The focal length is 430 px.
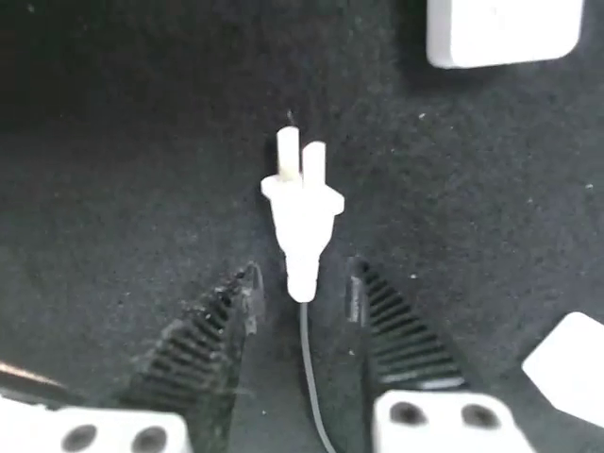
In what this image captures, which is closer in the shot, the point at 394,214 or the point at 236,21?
the point at 236,21

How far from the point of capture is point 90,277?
0.14 m

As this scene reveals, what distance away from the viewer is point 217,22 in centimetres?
11.2

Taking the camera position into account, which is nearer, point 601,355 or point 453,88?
point 453,88

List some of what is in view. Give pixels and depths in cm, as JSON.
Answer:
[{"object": "white plug", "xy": [302, 211], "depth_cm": 12.1}, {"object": "white socket block", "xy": [506, 29], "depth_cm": 9.9}]

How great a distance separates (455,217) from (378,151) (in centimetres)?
3.4

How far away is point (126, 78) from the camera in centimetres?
11.6

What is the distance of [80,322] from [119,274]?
0.02 meters

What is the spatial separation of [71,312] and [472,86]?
0.472ft

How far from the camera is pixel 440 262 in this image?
0.14 m

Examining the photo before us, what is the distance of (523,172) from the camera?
13.3 cm

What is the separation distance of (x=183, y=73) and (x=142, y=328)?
8.6 cm

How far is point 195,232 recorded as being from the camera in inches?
5.30

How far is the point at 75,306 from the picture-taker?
142 mm

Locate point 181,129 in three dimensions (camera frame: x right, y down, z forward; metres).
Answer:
(-0.033, -0.026, 0.122)

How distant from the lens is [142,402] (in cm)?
8.1

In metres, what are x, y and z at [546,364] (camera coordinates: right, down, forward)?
(0.090, 0.052, 0.154)
